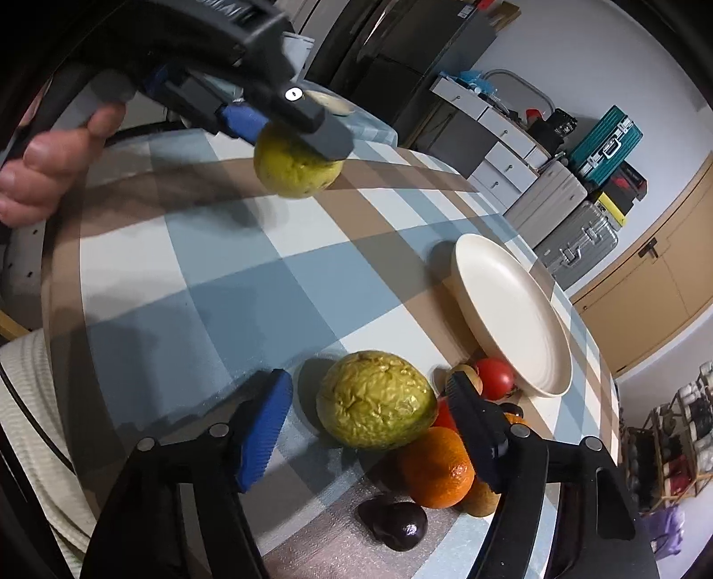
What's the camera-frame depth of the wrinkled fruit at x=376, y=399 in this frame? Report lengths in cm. ~9.6cm
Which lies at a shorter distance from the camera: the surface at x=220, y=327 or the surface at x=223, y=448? The surface at x=223, y=448
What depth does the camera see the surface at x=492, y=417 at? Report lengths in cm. ~7.8cm
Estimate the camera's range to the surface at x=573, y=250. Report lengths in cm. ~131.9cm
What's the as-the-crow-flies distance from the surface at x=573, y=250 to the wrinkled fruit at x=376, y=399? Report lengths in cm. ~180.4cm
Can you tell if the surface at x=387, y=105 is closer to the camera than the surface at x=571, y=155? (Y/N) N
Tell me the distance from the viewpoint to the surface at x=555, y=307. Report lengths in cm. ~39.3cm
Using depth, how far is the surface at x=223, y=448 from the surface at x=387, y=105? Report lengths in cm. ~227.4cm
